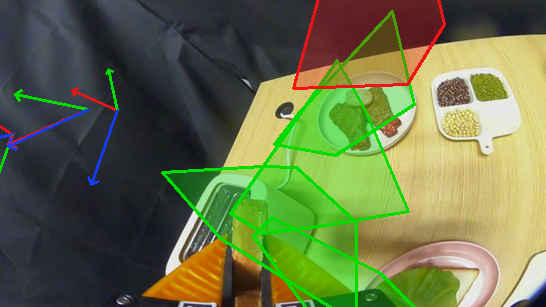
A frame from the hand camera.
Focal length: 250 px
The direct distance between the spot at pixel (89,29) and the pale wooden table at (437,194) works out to 44 in.
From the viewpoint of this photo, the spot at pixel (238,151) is 25 in away.
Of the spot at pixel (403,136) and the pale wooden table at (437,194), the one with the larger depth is the spot at pixel (403,136).
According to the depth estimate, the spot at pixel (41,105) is 21 in from the camera.
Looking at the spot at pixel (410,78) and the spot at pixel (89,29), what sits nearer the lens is the spot at pixel (410,78).
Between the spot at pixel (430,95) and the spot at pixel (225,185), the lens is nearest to the spot at pixel (225,185).
